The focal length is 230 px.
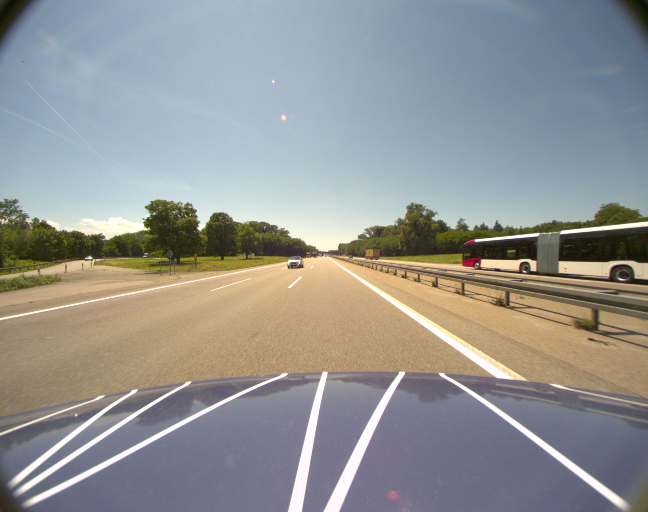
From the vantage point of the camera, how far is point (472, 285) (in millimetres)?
7188

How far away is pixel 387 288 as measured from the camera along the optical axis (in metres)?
10.6

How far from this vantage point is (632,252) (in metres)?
14.1

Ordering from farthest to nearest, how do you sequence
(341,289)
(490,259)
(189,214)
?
(189,214) → (490,259) → (341,289)

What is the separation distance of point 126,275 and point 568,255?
39368 mm

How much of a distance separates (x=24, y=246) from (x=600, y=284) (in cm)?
7804

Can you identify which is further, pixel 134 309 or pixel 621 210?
pixel 621 210

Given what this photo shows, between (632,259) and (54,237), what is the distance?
111m

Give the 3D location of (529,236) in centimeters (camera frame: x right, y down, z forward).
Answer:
(1662, -181, 1851)

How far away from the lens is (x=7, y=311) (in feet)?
27.8

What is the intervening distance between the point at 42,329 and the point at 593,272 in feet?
82.8

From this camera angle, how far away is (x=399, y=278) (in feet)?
49.4

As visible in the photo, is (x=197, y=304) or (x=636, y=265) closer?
(x=197, y=304)

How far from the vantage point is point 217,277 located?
19586 millimetres

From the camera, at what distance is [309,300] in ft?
28.0

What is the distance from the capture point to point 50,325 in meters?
6.24

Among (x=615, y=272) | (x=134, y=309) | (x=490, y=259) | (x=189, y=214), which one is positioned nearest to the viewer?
(x=134, y=309)

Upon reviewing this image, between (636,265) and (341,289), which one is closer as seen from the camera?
(341,289)

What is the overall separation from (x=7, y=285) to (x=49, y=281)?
2375mm

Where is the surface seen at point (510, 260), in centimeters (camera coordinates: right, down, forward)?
(1654, 17, 2034)

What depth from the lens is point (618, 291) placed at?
1021cm

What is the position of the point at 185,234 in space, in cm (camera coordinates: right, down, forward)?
(-2600, -451, 4243)

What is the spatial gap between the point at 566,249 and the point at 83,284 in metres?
34.6
